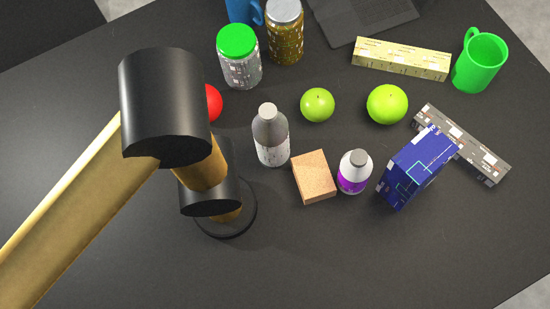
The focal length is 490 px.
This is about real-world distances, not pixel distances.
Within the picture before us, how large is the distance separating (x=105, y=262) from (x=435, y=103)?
2.327 ft

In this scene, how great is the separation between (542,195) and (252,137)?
1.830ft

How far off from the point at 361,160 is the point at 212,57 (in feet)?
1.399

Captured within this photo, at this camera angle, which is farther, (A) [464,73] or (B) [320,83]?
(B) [320,83]

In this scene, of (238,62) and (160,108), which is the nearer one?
(160,108)

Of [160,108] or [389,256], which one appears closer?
[160,108]

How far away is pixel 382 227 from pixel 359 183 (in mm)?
106

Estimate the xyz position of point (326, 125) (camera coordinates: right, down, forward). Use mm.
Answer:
(104, -57, 981)

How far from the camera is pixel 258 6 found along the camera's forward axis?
0.989 m

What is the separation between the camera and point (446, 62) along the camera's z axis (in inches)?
38.35

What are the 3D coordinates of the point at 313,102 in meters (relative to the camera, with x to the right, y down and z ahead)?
(0.074, -0.099, 0.933)

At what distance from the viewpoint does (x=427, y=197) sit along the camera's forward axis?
92.0 centimetres

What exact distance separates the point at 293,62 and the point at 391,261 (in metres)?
0.444

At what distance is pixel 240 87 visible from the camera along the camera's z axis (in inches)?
39.37

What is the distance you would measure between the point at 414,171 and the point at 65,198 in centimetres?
50.1

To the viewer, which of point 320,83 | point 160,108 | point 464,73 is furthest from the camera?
point 320,83

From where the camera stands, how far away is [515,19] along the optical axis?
2.119 meters

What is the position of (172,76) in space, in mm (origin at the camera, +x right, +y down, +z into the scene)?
(-104, -78, 496)

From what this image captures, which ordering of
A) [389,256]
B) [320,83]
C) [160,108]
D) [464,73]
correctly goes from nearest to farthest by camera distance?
1. [160,108]
2. [389,256]
3. [464,73]
4. [320,83]

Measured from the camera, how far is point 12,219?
0.944 m

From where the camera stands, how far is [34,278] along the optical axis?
0.541 meters

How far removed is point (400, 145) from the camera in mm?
959

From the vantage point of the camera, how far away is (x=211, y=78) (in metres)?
1.032
